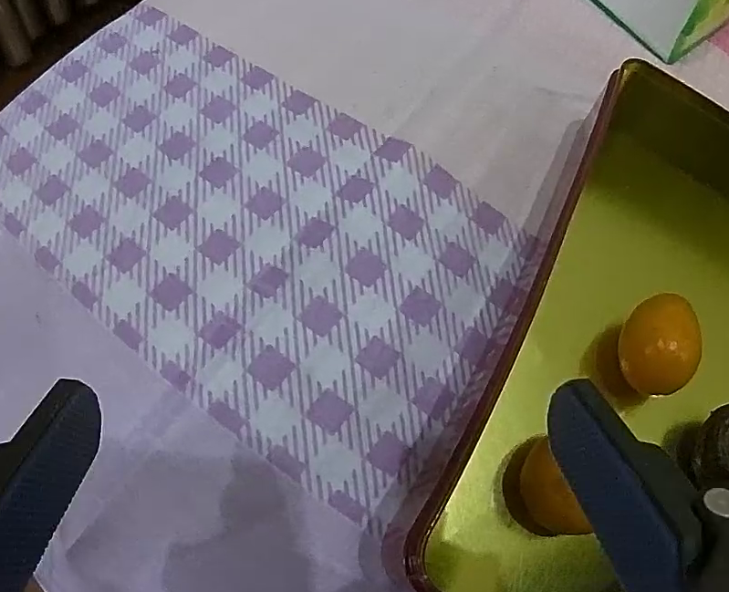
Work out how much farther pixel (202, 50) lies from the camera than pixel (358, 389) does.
5.5 centimetres
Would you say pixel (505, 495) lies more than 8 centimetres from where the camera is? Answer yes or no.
yes
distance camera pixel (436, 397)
19.8 centimetres
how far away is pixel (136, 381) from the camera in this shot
18.7 centimetres
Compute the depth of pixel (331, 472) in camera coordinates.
18.3 centimetres
